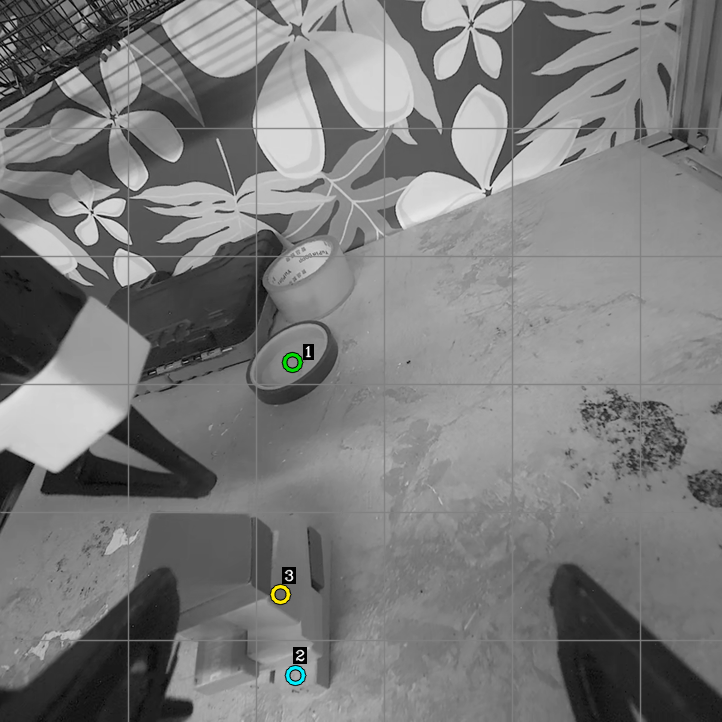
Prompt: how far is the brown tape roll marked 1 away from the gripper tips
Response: 32 cm away.

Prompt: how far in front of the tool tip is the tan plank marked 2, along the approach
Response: Looks like 5 cm.

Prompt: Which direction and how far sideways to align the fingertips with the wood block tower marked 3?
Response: Best guess: 4 cm to the left.

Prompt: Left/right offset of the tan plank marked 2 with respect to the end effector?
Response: About 3 cm to the left, I think.

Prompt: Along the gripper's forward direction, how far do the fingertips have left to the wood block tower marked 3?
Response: Approximately 6 cm.

